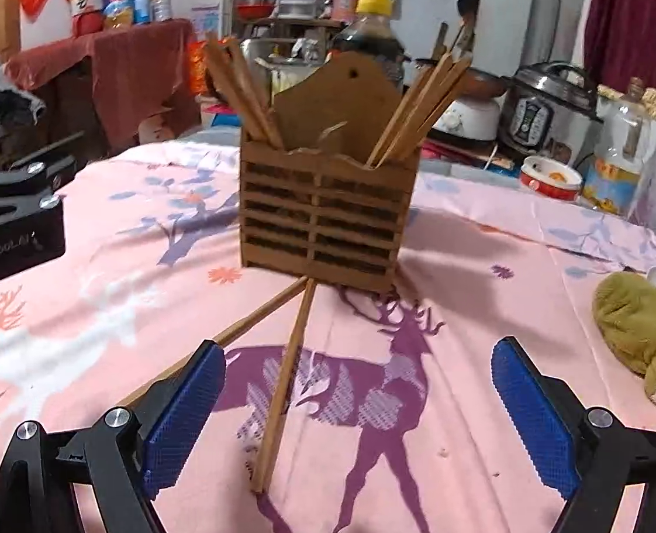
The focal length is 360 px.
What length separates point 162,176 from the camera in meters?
0.504

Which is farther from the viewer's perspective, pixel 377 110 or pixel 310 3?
pixel 310 3

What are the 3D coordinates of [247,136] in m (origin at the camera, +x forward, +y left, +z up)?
(0.275, 0.067, 0.104)

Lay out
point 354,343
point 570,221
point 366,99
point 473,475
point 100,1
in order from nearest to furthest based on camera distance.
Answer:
point 473,475
point 354,343
point 366,99
point 570,221
point 100,1

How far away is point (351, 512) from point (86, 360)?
20.2 cm

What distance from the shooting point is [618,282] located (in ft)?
0.799

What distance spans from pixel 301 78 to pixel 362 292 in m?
0.791

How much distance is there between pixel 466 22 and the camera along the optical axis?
1721 millimetres

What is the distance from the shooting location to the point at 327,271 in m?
0.313

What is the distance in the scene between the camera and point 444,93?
0.660 ft

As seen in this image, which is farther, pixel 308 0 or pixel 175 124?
pixel 175 124

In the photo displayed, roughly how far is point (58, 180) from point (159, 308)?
172mm

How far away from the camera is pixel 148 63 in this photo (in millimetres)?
1524

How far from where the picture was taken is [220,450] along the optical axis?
0.590 feet

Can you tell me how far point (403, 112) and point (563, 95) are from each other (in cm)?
74.6

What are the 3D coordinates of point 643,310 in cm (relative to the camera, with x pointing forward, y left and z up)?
(22.7, -27.8, -4.6)

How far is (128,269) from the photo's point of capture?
0.303 metres

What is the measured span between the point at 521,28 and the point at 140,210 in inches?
87.26

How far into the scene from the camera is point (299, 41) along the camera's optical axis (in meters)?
1.741

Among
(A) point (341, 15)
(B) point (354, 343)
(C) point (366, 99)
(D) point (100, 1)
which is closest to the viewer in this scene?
(B) point (354, 343)

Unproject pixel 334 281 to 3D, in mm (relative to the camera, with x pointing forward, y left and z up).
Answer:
(316, -5, -13)

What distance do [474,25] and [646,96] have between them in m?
1.769
